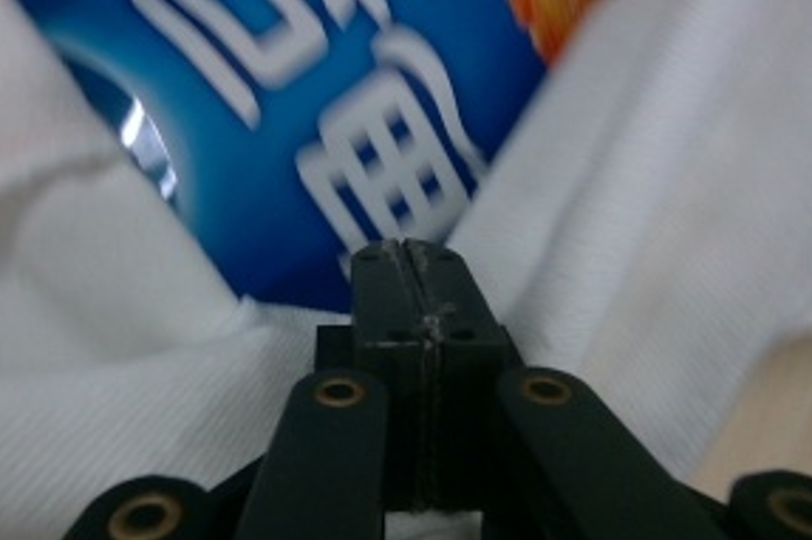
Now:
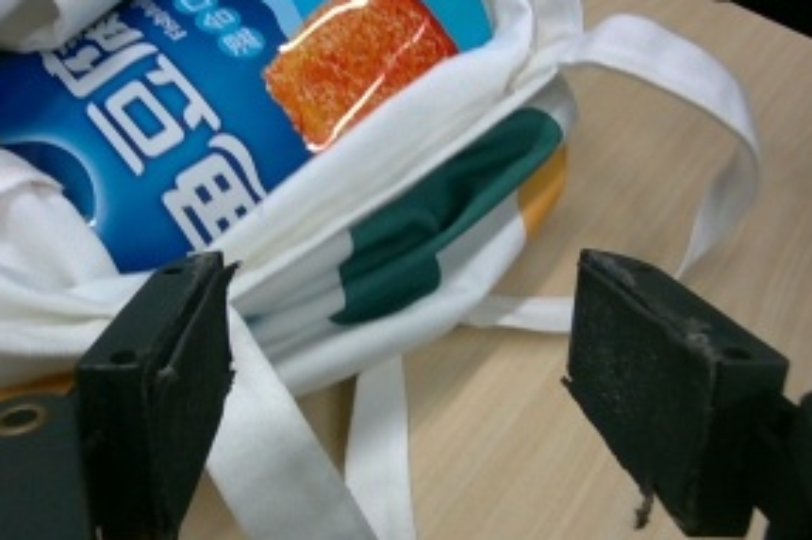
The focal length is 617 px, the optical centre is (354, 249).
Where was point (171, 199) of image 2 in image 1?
[311, 166]
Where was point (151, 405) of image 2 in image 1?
on the gripper
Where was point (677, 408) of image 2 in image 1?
on the gripper
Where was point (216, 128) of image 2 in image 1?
[383, 20]
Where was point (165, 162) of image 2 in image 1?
[297, 94]
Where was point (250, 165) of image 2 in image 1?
[446, 90]
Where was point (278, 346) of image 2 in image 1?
hidden
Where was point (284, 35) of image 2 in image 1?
out of view
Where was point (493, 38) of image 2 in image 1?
out of view
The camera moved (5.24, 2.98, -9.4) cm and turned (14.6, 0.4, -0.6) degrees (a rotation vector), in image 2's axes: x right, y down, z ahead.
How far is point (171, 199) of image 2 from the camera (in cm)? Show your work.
Match in image 1: (311, 166)
Lens distortion: small
Without the rotation = (311, 166) rotated by (-14.6, -0.4, 0.6) degrees = (307, 324)
Shift in x = 307 - 171 = 136 px
Pixels from centre = 307 - 354 = -47 px
Depth = (focal length × move right - pixels from centre × move ahead) / shift = (617 × 5.24 - (-47) × (-9.4)) / 136 = (3233.08 - 441.8) / 136 = 2791.28 / 136 = 20.5 cm
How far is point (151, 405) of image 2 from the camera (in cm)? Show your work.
Match in image 1: it moves with the camera, so can't triangulate
Depth by eye ≈ 7.0 cm
